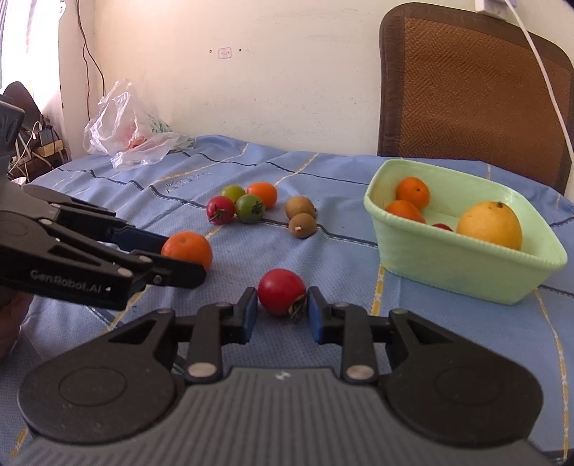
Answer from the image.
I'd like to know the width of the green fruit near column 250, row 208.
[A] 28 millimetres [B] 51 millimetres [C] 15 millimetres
[A] 28 millimetres
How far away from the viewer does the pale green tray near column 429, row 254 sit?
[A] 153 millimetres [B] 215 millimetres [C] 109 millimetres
[A] 153 millimetres
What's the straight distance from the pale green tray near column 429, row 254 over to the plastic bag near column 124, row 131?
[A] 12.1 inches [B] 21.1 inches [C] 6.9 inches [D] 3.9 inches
[B] 21.1 inches
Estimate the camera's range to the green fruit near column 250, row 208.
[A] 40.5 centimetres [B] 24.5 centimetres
[B] 24.5 centimetres
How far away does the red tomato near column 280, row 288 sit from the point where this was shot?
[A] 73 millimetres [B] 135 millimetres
[B] 135 millimetres
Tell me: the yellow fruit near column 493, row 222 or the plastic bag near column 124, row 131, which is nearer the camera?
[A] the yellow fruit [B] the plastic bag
[A] the yellow fruit
